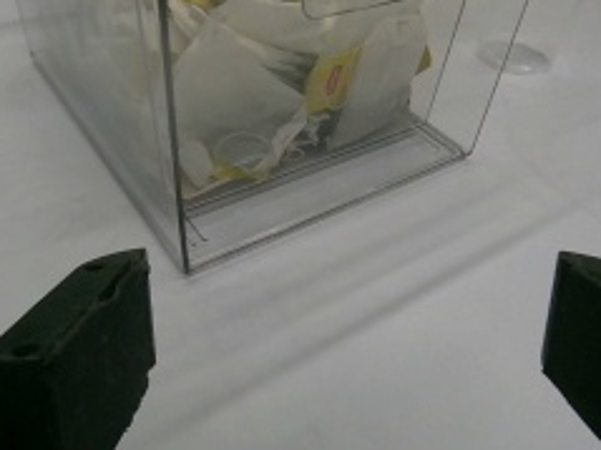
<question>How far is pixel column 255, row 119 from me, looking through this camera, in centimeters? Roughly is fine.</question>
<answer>About 21 centimeters</answer>
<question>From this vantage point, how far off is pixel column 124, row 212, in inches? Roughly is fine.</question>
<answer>About 9 inches</answer>
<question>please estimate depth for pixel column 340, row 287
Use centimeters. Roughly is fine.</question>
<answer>About 21 centimeters</answer>
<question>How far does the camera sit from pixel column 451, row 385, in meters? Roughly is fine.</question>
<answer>About 0.18 meters</answer>
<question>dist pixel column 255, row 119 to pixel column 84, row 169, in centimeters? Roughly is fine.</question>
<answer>About 9 centimeters</answer>
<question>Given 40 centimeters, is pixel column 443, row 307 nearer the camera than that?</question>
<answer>Yes</answer>
